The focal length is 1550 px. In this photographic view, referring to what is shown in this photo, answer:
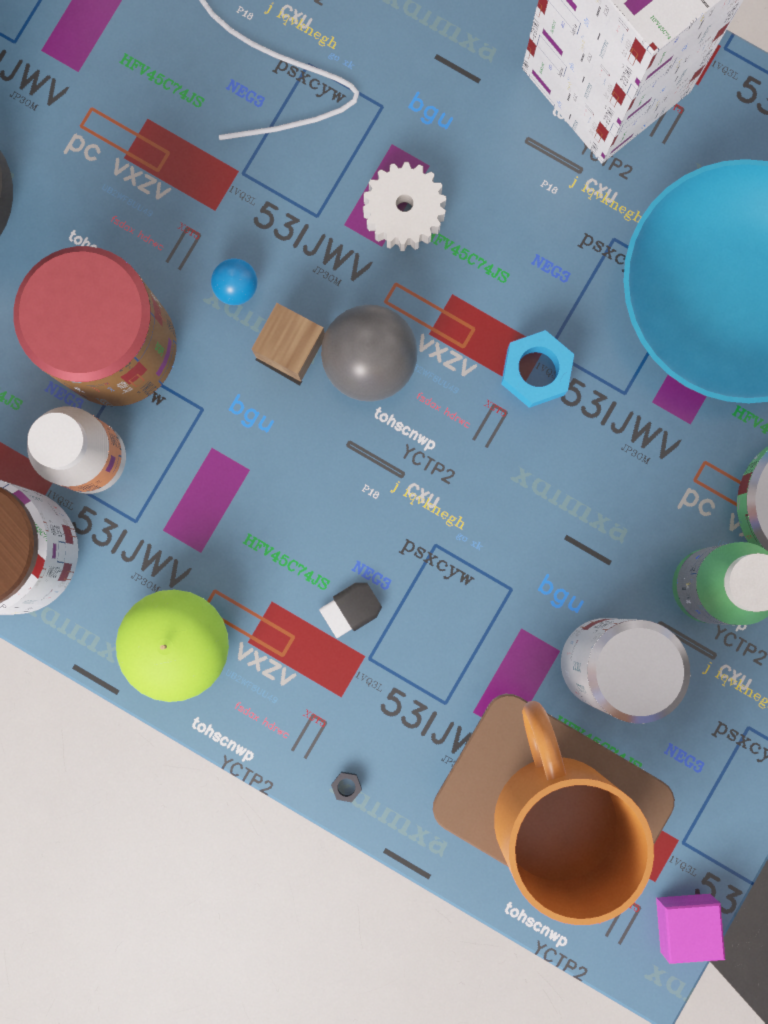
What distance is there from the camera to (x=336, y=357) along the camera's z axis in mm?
888

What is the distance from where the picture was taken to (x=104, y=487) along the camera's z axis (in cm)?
92.5

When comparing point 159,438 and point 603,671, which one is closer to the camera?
point 603,671

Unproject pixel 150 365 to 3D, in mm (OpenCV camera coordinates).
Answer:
(-132, -83, 876)

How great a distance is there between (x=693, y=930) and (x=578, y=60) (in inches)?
19.46

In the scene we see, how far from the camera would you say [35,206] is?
94.5cm

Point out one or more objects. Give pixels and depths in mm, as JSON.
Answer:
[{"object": "block", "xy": [288, 342], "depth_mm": 907}, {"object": "cube", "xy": [690, 928], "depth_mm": 884}]

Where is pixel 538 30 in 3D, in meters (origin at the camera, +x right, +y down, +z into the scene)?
(0.087, -0.272, 0.875)

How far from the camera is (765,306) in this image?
3.066 feet

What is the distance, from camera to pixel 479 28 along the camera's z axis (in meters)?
0.95

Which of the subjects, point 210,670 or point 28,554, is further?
point 210,670

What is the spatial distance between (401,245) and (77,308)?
20.7cm

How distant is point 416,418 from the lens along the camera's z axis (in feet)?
3.07

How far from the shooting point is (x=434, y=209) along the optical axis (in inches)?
36.43

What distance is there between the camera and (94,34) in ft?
3.12

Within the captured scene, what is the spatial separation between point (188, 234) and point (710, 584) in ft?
1.24

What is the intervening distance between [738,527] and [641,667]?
0.17m

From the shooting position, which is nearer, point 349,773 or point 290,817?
point 349,773
